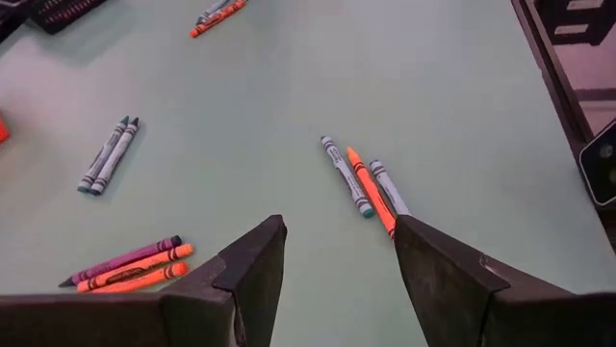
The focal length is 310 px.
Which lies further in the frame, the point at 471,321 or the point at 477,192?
the point at 477,192

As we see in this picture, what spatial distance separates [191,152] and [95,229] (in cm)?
10.2

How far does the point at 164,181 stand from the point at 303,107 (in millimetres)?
145

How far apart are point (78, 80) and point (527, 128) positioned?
1.640 ft

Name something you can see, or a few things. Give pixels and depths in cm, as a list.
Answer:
- trio (365,181): 23.4 cm

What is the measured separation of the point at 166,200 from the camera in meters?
0.266

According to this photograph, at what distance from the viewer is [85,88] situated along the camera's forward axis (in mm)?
382

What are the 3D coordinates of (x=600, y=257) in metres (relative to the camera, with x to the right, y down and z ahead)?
(0.176, 0.049, 0.187)

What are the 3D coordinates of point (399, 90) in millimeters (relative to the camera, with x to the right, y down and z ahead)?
(83, -82, 290)

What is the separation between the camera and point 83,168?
0.304 m

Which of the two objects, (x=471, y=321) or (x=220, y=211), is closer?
(x=471, y=321)

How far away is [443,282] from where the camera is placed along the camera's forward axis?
2.90 inches

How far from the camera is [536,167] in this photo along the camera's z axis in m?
0.225

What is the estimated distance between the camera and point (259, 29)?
0.383m

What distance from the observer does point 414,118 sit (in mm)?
270

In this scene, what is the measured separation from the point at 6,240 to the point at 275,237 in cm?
31.8

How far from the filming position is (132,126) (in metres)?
0.318

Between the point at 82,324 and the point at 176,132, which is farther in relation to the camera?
the point at 176,132
